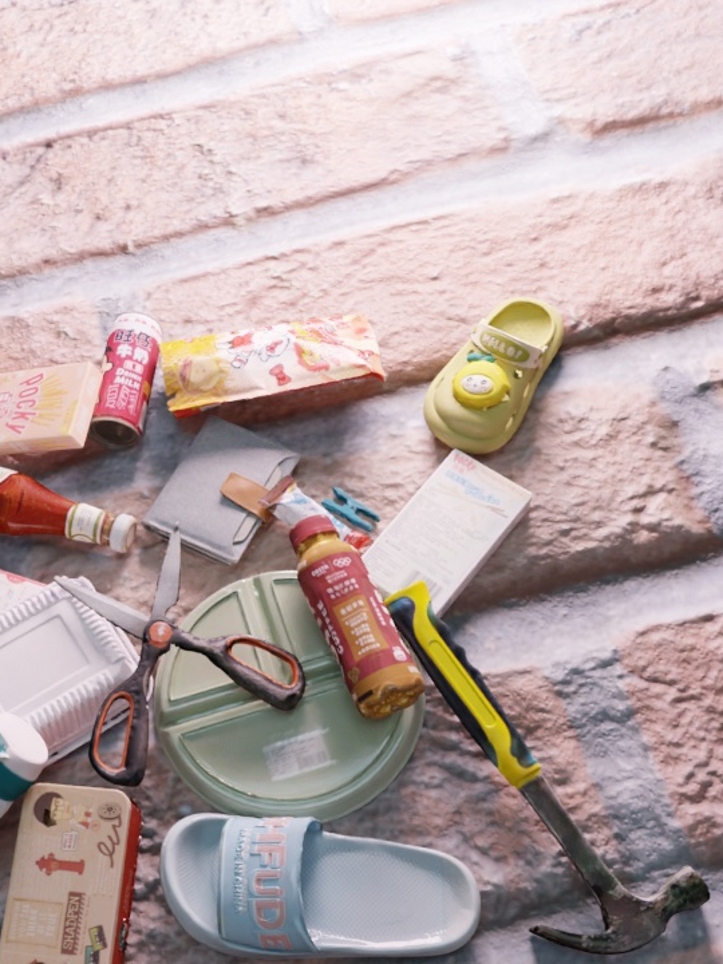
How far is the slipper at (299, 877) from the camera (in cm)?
92.3
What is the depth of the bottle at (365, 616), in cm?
101.3
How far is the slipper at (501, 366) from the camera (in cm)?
114.7
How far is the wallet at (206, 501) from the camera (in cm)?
113.1
